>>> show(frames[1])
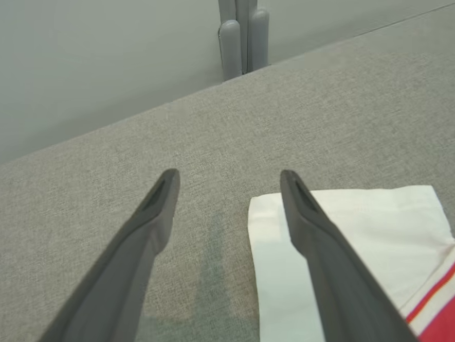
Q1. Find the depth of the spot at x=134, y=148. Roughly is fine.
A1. 22 cm

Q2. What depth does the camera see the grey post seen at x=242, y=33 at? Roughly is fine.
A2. 49 cm

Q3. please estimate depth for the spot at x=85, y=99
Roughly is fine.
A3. 48 cm

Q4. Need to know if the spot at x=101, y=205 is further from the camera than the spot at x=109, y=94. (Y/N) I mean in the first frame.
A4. N

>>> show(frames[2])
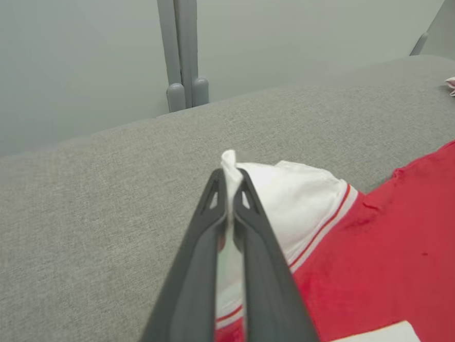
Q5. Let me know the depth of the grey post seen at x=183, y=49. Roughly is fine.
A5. 54 cm

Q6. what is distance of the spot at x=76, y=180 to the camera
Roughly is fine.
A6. 24 cm

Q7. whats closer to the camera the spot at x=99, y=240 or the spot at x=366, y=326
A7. the spot at x=366, y=326

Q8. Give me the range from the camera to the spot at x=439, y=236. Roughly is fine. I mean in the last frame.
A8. 21 cm

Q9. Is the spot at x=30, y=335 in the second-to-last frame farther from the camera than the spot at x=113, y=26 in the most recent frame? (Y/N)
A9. N

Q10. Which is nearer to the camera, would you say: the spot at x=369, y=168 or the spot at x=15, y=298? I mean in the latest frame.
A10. the spot at x=15, y=298

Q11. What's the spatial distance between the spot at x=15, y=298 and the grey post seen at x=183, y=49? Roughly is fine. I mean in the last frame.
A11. 52 cm

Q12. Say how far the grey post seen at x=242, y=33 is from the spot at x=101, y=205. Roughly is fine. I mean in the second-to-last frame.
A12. 44 cm

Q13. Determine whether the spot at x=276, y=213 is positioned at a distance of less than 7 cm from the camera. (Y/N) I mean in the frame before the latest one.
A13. N

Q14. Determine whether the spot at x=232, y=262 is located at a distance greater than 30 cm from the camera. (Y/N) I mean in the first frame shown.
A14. N

